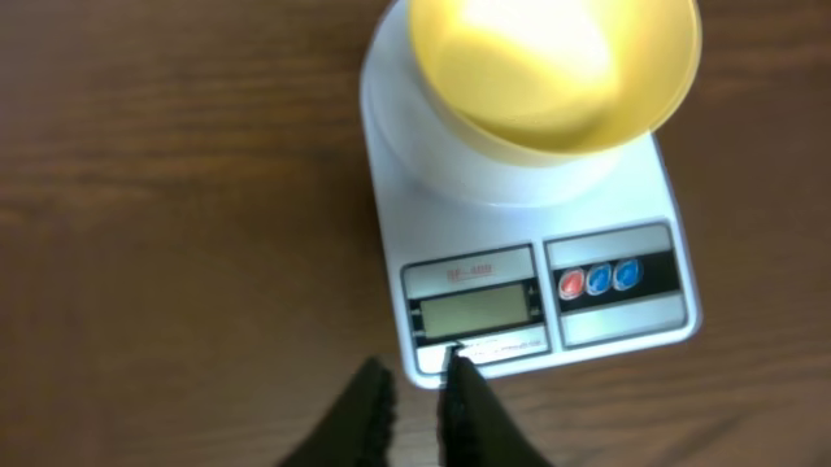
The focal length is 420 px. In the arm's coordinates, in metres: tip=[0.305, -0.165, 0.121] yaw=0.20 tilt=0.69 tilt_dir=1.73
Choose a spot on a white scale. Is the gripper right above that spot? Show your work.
White scale: at (540, 267)
Spot straight below the gripper: (408, 357)
Error right in the picture ≈ 0.066 m
Error up in the picture ≈ 0.045 m
Picture right, in the arm's axes = (cos(yaw), sin(yaw)) = (cos(0.20), sin(0.20)) = (0.980, 0.199)
Picture up, in the arm's axes = (-sin(yaw), cos(yaw)) = (-0.199, 0.980)
Move = error right × picture right + error up × picture up = 0.066 × (0.980, 0.199) + 0.045 × (-0.199, 0.980) = (0.056, 0.057) m
New position = tip + move = (0.305, -0.165) + (0.056, 0.057) = (0.361, -0.108) m
Distance to move = √(0.056² + 0.057²) = 0.080 m
Lined up (within 0.02 m)? 0.080 ≥ 0.02, so no
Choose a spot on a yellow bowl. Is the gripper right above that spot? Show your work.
Yellow bowl: at (558, 73)
Spot straight below the gripper: (408, 357)
Error right in the picture ≈ 0.073 m
Error up in the picture ≈ 0.139 m
Picture right, in the arm's axes = (cos(yaw), sin(yaw)) = (cos(0.20), sin(0.20)) = (0.980, 0.199)
Picture up, in the arm's axes = (-sin(yaw), cos(yaw)) = (-0.199, 0.980)
Move = error right × picture right + error up × picture up = 0.073 × (0.980, 0.199) + 0.139 × (-0.199, 0.980) = (0.044, 0.151) m
New position = tip + move = (0.305, -0.165) + (0.044, 0.151) = (0.349, -0.014) m
Distance to move = √(0.044² + 0.151²) = 0.157 m
Lined up (within 0.02 m)? 0.157 ≥ 0.02, so no
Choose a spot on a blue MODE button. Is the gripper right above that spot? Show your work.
Blue MODE button: at (627, 270)
Spot straight below the gripper: (408, 357)
Error right in the picture ≈ 0.111 m
Error up in the picture ≈ 0.044 m
Picture right, in the arm's axes = (cos(yaw), sin(yaw)) = (cos(0.20), sin(0.20)) = (0.980, 0.199)
Picture up, in the arm's axes = (-sin(yaw), cos(yaw)) = (-0.199, 0.980)
Move = error right × picture right + error up × picture up = 0.111 × (0.980, 0.199) + 0.044 × (-0.199, 0.980) = (0.100, 0.065) m
New position = tip + move = (0.305, -0.165) + (0.100, 0.065) = (0.405, -0.100) m
Distance to move = √(0.100² + 0.065²) = 0.119 m
Lined up (within 0.02 m)? 0.119 ≥ 0.02, so no
